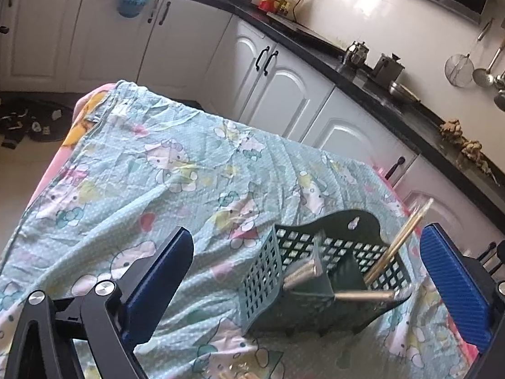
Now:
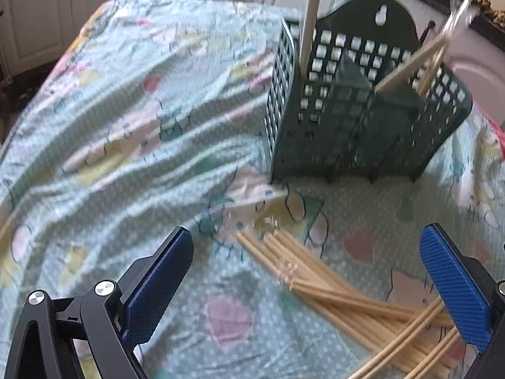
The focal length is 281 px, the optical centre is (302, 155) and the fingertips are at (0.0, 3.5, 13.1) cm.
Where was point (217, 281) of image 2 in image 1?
out of view
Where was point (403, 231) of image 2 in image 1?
[340, 375]
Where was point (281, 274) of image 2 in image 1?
out of view
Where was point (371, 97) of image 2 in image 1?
[331, 300]
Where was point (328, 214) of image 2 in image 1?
[285, 362]
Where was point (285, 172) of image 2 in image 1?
[256, 330]
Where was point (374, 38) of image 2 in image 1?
[343, 238]
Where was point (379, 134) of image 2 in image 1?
[332, 313]
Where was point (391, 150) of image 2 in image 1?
[340, 320]
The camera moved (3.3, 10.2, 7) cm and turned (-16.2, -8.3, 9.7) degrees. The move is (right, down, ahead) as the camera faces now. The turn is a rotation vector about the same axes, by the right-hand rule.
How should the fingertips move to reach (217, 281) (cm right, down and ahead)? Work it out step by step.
In image 1: out of view, so can't triangulate
Depth by eye ~ 17.2 cm
Right of the camera ~ -5.8 cm
Down from the camera ~ 8.6 cm
From the fingertips = (right, down, depth) - fingertips = (-5.8, 8.6, 17.2) - (0.0, 3.5, 13.1) = (-5.8, 5.1, 4.1) cm
Is that point where the fingertips would close? no
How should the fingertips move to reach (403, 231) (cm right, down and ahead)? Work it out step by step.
In image 1: (340, 375)
Lens distortion: too large to triangulate
Depth by eye ~ 24.6 cm
Right of the camera ~ 9.5 cm
Down from the camera ~ 7.2 cm
From the fingertips = (right, down, depth) - fingertips = (9.5, 7.2, 24.6) - (0.0, 3.5, 13.1) = (9.5, 3.7, 11.5) cm
Is that point where the fingertips would close? no
